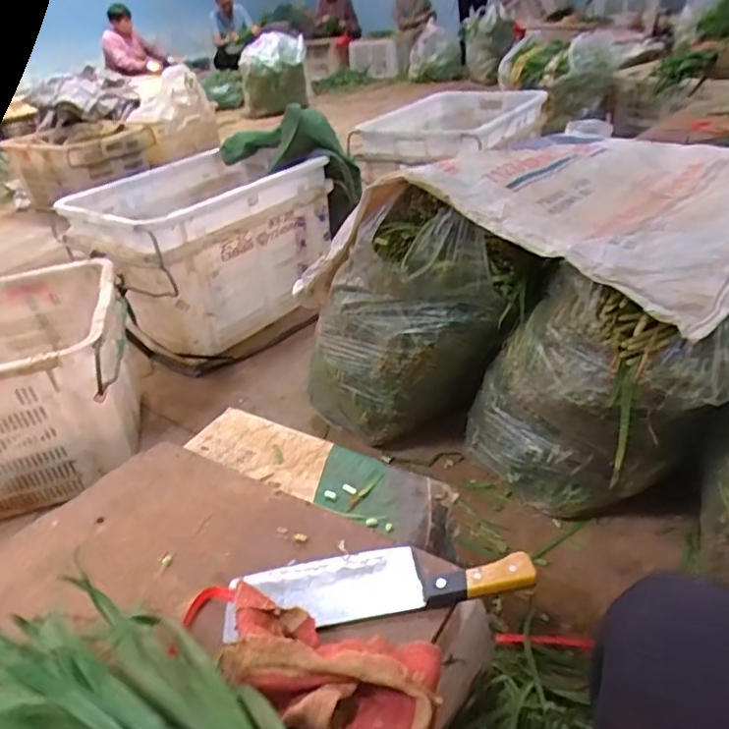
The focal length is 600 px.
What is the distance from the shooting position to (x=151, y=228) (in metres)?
1.34

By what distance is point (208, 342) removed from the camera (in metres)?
1.56

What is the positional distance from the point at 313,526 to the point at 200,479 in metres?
0.16

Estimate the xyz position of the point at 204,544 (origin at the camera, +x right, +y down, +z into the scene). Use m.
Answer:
(-0.160, 0.180, 0.604)

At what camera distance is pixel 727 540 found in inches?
32.83

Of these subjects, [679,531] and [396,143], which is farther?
[396,143]

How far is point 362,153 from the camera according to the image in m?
1.96

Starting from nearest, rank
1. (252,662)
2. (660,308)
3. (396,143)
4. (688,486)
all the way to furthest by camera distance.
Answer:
1. (252,662)
2. (660,308)
3. (688,486)
4. (396,143)

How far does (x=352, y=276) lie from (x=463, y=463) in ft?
1.40

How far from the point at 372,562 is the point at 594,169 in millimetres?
762

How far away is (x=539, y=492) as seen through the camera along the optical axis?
105.3 centimetres

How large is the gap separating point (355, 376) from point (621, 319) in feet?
1.69

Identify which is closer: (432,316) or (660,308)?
(660,308)

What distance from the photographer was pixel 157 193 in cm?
172.2

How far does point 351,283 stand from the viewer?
107.4cm

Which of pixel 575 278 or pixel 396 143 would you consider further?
pixel 396 143

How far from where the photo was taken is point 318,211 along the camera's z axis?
5.716ft

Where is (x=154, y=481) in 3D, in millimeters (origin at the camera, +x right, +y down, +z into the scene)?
(-240, 135, 693)

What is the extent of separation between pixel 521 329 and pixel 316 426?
1.724 feet

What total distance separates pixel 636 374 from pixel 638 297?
0.11 metres

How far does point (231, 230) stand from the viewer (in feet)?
4.93

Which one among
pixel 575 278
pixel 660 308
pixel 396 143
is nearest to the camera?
pixel 660 308

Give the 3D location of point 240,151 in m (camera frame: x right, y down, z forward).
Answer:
(-0.369, -0.631, 1.794)
